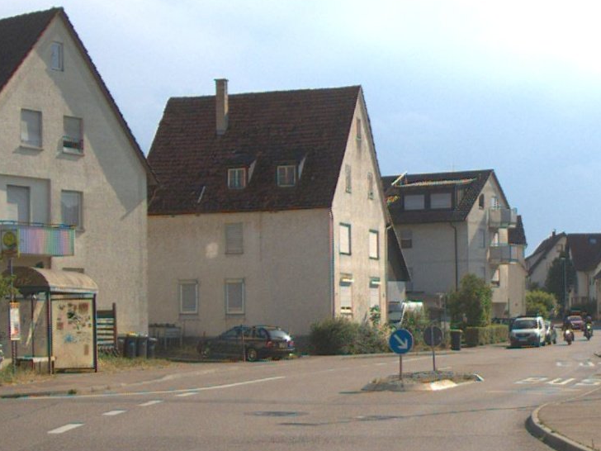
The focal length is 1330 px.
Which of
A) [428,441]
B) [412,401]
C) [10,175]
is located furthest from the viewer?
[10,175]

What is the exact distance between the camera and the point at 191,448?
1595cm

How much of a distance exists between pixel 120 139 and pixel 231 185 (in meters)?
14.4

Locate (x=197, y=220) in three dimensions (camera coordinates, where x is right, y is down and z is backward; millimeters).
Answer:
(-4974, -251, -65243)

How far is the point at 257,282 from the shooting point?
210 feet

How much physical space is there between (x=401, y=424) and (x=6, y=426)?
19.7ft

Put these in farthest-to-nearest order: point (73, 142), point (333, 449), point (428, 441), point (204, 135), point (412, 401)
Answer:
point (204, 135), point (73, 142), point (412, 401), point (428, 441), point (333, 449)

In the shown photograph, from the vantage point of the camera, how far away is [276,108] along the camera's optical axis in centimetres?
6866

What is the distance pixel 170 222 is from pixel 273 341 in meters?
11.1

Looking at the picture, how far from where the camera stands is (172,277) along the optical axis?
2579 inches

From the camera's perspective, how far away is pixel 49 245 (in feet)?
153

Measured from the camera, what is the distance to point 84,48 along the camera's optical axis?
4993 centimetres

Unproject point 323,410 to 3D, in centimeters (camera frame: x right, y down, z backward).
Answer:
(41, 311, -2353)

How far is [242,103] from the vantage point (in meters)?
69.6

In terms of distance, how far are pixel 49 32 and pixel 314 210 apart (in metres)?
18.5

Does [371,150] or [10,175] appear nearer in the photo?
[10,175]

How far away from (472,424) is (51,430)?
242 inches

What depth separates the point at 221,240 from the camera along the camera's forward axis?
213ft

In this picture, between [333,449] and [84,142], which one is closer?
[333,449]

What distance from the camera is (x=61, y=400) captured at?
26338 millimetres

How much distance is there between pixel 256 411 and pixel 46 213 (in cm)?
2710

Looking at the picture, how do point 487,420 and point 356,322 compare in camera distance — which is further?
point 356,322

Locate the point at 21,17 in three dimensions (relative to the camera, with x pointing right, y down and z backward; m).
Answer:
(-10.10, -7.17, -49.71)
